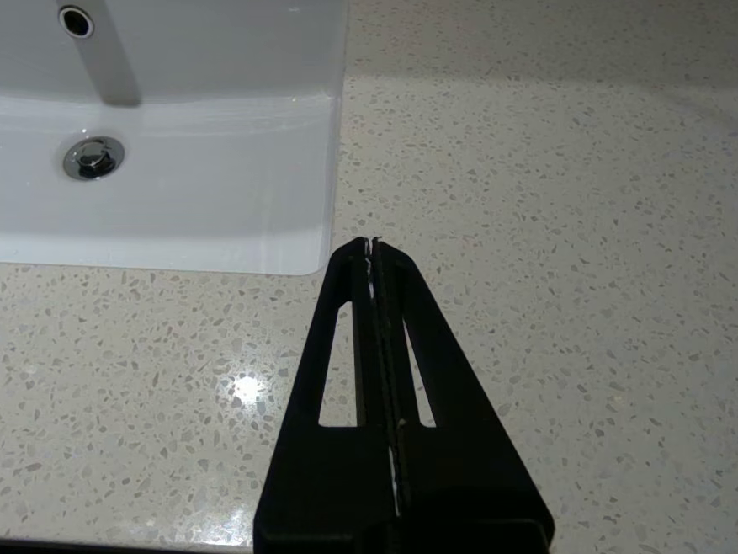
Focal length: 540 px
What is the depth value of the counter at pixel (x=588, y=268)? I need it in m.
0.273 metres

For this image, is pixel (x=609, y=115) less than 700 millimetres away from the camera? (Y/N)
Y

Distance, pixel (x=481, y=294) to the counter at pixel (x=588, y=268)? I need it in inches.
2.2 inches

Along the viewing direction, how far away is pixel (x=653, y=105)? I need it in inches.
13.7 inches

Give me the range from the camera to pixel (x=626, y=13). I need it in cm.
41.4 centimetres

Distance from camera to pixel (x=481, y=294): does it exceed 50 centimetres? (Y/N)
N

